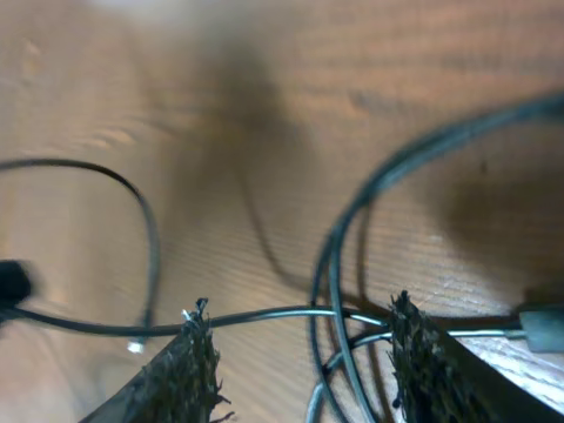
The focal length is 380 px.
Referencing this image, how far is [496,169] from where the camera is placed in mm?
134

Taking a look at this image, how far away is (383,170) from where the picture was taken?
0.167 metres

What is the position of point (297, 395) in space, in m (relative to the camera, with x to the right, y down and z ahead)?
(0.008, 0.090, 0.186)

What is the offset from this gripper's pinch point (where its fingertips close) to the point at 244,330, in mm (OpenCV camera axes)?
(-23, 34, 123)

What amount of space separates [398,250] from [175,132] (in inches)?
8.29

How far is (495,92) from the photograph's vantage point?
0.451 feet

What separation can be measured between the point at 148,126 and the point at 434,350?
1.044ft

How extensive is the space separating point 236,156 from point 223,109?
3.9 centimetres

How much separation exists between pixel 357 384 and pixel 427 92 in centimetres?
12.6

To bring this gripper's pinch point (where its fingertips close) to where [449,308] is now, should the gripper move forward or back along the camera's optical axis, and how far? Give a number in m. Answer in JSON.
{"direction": "forward", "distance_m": 0.045}

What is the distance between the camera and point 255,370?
20.8 cm

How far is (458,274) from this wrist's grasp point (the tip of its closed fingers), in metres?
0.078

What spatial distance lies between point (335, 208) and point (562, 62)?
0.334ft

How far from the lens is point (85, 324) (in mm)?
382

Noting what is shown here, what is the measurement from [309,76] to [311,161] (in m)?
0.047

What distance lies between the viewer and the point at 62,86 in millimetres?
551

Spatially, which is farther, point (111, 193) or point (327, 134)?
point (111, 193)

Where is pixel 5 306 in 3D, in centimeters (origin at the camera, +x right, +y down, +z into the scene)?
(-11.1, 3.8, 15.4)

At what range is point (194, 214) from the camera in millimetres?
268

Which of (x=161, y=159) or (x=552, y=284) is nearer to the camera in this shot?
(x=552, y=284)

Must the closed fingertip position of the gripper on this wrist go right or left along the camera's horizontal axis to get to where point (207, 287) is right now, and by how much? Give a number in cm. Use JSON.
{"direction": "left", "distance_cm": 5.0}

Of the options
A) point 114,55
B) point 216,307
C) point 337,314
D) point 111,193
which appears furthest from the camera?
point 114,55

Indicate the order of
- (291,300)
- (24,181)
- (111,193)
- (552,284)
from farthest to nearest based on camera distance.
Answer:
(24,181)
(111,193)
(291,300)
(552,284)

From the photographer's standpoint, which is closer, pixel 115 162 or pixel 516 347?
pixel 516 347

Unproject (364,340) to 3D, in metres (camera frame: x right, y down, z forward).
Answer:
(0.036, 0.055, 0.164)

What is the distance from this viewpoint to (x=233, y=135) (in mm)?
247

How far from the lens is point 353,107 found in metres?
0.182
